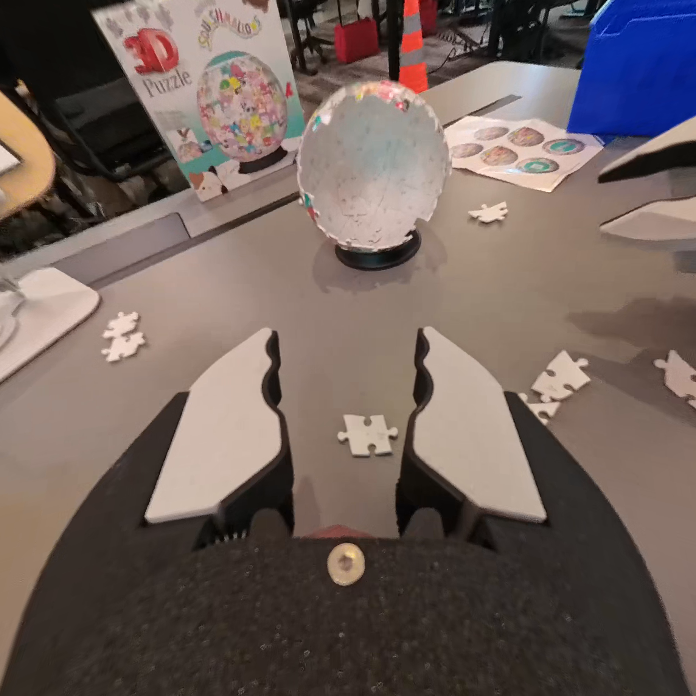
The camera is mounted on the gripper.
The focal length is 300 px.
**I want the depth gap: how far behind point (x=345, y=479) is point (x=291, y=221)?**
Close to 19.6 cm.

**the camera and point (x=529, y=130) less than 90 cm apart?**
yes

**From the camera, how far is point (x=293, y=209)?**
About 40.1 cm.

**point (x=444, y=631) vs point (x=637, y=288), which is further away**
Point (x=637, y=288) sits farther back.

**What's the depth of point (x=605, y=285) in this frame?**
Point (x=605, y=285) sits about 24.3 cm away.

